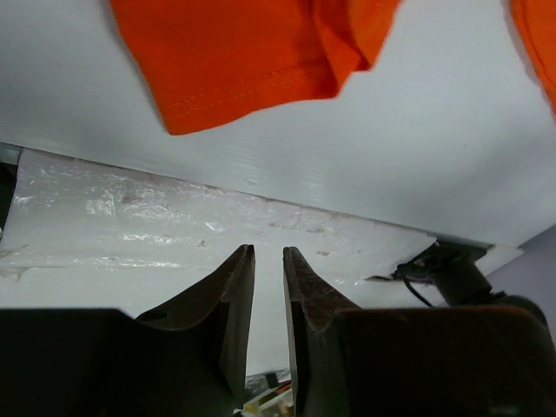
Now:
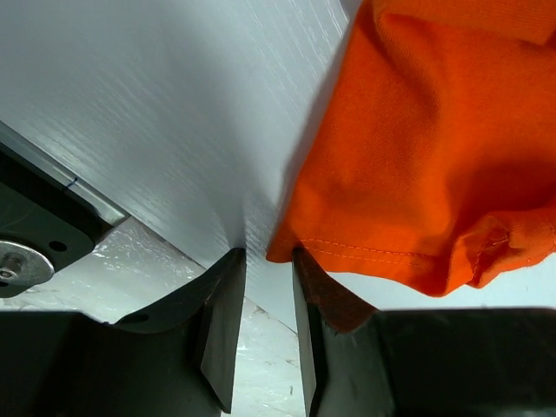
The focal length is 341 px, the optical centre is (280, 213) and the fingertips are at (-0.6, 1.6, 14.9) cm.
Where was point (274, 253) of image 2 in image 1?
[172, 124]
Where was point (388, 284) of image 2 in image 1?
[296, 106]
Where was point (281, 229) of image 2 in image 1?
[157, 97]
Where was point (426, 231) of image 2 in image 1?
[291, 29]
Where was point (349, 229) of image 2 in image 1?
[220, 65]
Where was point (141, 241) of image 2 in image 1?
[51, 168]
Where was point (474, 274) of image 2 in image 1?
[358, 54]
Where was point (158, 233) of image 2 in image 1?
[63, 154]
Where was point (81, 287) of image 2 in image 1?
[45, 232]
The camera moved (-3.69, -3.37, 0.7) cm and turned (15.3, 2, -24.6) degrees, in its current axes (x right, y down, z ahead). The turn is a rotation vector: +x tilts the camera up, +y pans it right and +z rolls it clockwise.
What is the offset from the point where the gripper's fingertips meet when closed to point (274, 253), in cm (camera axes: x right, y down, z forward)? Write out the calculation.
Same point in image 1: (172, 124)
Lens distortion: small
With the camera's turn undone = (172, 124) rotated by (-15.3, -2, 24.6) degrees = (191, 176)
Shift in x = 191 - 274 = -83 px
Pixels from centre = 191 - 280 = -89 px
Depth = (focal length * move right - pixels from centre * move ahead) / shift = (341 * (-3.69) - (-89) * 0.7) / (-83) = (-1258.29 - (-62.3)) / (-83) = -1195.99 / (-83) = 14.4 cm
Right of the camera = (x - centre x) * depth / focal length = (274 - 280) * 14.4 / 341 = -0.3 cm
Down from the camera = (y - centre y) * depth / focal length = (253 - 213) * 14.4 / 341 = 1.7 cm
From the fingertips = (right, down, depth) - fingertips = (-0.3, 1.7, 14.4) - (-0.6, 1.6, 14.9) = (0.3, 0.1, -0.5) cm
If I closed now, would that point be between the fingertips? yes
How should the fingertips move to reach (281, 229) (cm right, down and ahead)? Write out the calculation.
Same point in image 1: (157, 97)
Lens distortion: small
With the camera's turn undone = (157, 97) rotated by (-15.3, -2, 24.6) degrees = (190, 149)
Shift in x = 190 - 281 = -91 px
Pixels from centre = 190 - 280 = -90 px
Depth = (focal length * move right - pixels from centre * move ahead) / shift = (341 * (-3.69) - (-90) * 0.7) / (-91) = (-1258.29 - (-63)) / (-91) = -1195.29 / (-91) = 13.1 cm
Right of the camera = (x - centre x) * depth / focal length = (281 - 280) * 13.1 / 341 = 0.0 cm
Down from the camera = (y - centre y) * depth / focal length = (229 - 213) * 13.1 / 341 = 0.6 cm
From the fingertips = (right, down, depth) - fingertips = (0.0, 0.6, 13.1) - (-0.6, 1.6, 14.9) = (0.6, -1.0, -1.8) cm
If I closed now, would that point be between the fingertips? no
